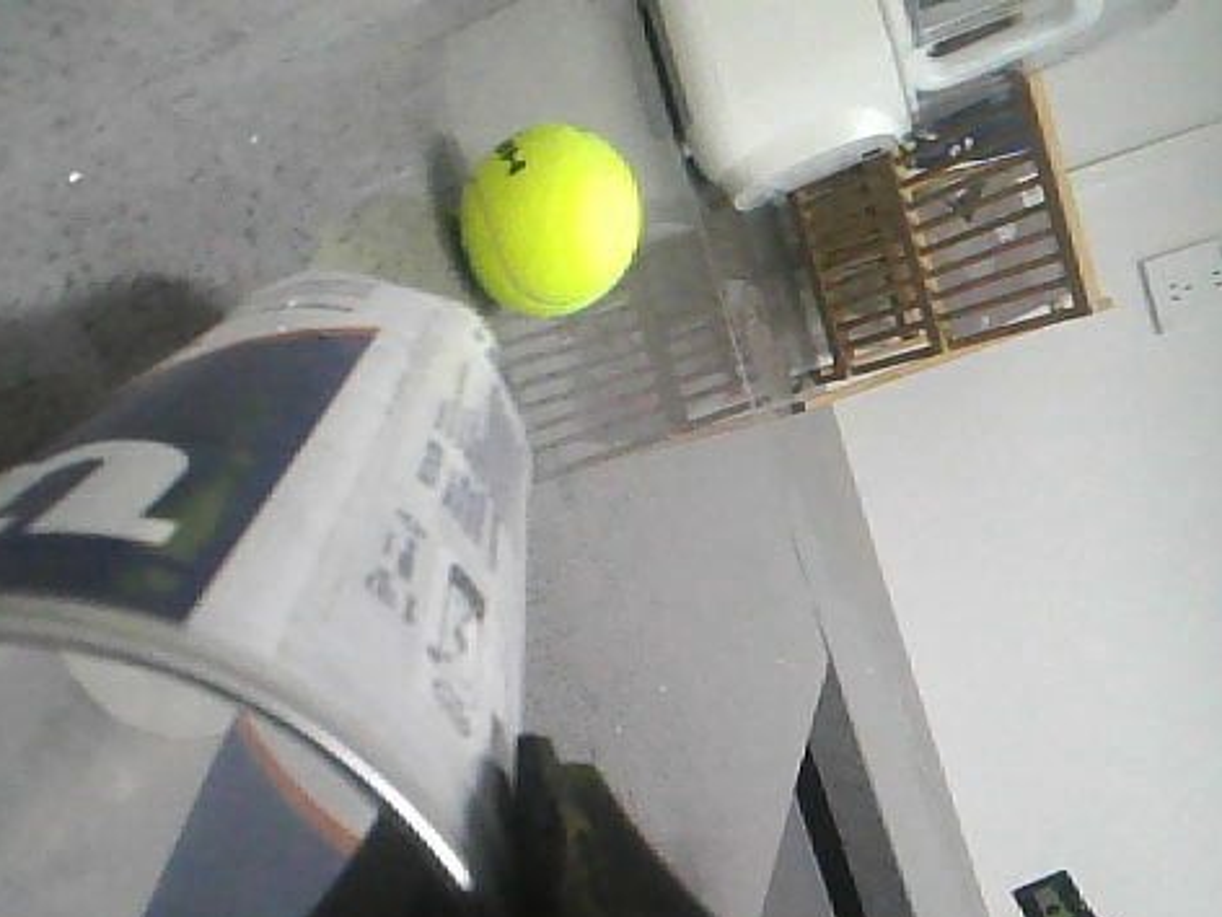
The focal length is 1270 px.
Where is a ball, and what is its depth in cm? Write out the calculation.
Location: (550, 205)
Opposite edges: (484, 286), (618, 153)
Span in the image = √((618 − 484)² + (286 − 153)²) = 189 px
Actual span ≈ 6.5 cm
Distance from the camera = focal length × actual span / span in the image = 1270 × 6.5 / 189 = 43.7 cm
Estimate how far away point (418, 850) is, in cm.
9.9
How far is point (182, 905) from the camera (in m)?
0.16
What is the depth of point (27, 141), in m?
0.25
